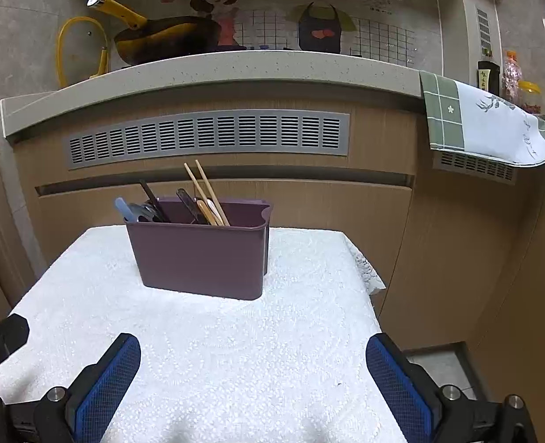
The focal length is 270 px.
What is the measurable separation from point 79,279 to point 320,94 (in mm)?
522

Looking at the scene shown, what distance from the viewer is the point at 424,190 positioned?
513 mm

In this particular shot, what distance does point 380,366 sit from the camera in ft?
0.290

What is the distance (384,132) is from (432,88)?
0.450 ft

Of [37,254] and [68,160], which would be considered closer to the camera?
[68,160]

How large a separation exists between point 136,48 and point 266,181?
1.673 ft

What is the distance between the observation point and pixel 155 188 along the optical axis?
520 mm

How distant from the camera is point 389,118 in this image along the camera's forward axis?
18.09 inches

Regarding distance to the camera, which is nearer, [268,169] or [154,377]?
[154,377]

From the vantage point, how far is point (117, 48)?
1.814 ft

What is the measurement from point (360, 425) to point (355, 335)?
4.55 inches

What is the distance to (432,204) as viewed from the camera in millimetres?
525

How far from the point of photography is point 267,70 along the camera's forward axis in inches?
16.05

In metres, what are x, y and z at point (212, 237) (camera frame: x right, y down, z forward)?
(-0.069, 0.018, 0.308)

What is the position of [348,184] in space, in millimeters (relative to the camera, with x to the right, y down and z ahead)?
(147, -74, 514)

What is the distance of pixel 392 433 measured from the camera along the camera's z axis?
0.171 meters

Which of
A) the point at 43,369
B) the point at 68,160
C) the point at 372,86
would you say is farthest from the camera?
the point at 68,160

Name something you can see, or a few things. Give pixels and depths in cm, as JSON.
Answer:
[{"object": "bin", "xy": [201, 256], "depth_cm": 32.2}]
